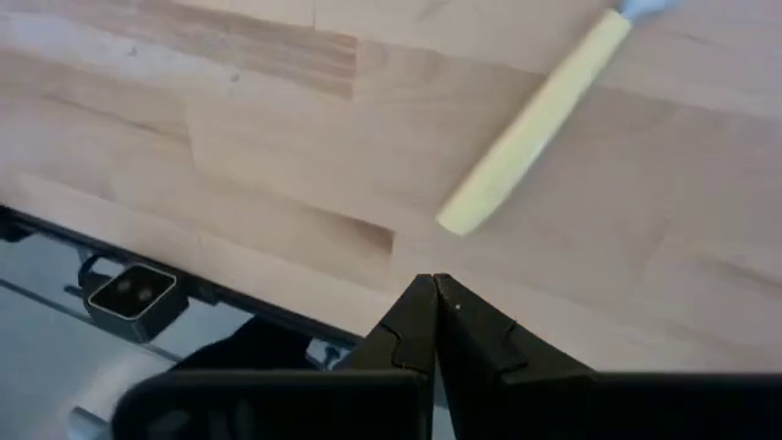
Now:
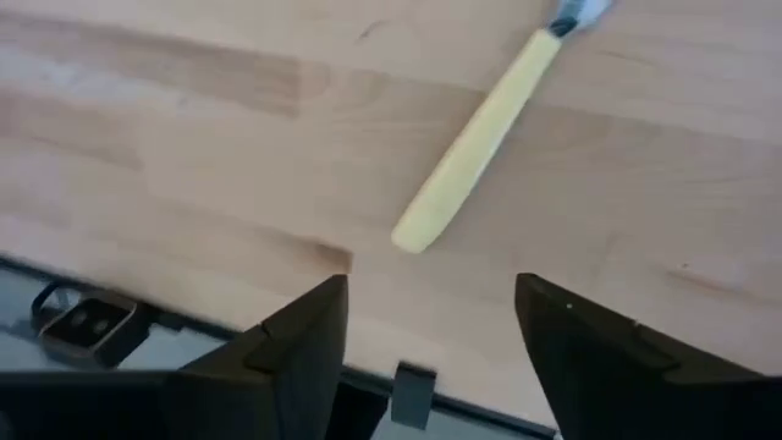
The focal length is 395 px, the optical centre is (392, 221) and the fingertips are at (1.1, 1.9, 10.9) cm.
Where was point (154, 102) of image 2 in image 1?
[207, 77]
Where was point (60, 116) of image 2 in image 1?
[113, 88]
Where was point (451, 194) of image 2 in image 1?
[501, 181]
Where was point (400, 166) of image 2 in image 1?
[450, 148]
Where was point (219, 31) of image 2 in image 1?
[276, 6]
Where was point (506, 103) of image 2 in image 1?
[567, 88]
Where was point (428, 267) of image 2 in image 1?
[472, 248]
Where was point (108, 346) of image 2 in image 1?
[150, 315]
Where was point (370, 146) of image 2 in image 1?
[422, 126]
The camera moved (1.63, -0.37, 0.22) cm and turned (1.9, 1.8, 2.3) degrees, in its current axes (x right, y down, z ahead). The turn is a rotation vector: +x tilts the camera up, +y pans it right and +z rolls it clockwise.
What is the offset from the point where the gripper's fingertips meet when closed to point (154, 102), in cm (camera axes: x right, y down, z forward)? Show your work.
Match in image 1: (207, 77)
Lens distortion: small
Corrected for the turn = (207, 77) rotated by (-1.9, -1.8, -2.3) degrees = (188, 97)
Parallax in x = 188 - 154 = 34 px
Pixels from centre = 188 - 392 = -204 px
Depth = (focal length * move right - pixels from centre * move ahead) / parallax = (395 * 1.63 - (-204) * 0.22) / 34 = (643.85 - (-44.88)) / 34 = 688.73 / 34 = 20.3 cm
Right of the camera ~ -12.4 cm
Down from the camera ~ -6.2 cm
From the fingertips = (right, down, depth) - fingertips = (-12.4, -6.2, 20.3) - (1.1, 1.9, 10.9) = (-13.5, -8.1, 9.4) cm
Between the fingers? no
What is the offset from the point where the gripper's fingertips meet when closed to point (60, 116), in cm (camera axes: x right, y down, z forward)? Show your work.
Match in image 1: (113, 88)
Lens distortion: small
Corrected for the turn = (113, 88) rotated by (-1.9, -1.8, -2.3) degrees = (92, 111)
Parallax in x = 92 - 60 = 32 px
Pixels from centre = 92 - 392 = -300 px
Depth = (focal length * move right - pixels from centre * move ahead) / parallax = (395 * 1.63 - (-300) * 0.22) / 32 = (643.85 - (-66)) / 32 = 709.85 / 32 = 22.2 cm
Right of the camera ~ -18.9 cm
Down from the camera ~ -6.0 cm
From the fingertips = (right, down, depth) - fingertips = (-18.9, -6.0, 22.2) - (1.1, 1.9, 10.9) = (-20.0, -7.9, 11.3) cm
Between the fingers? no
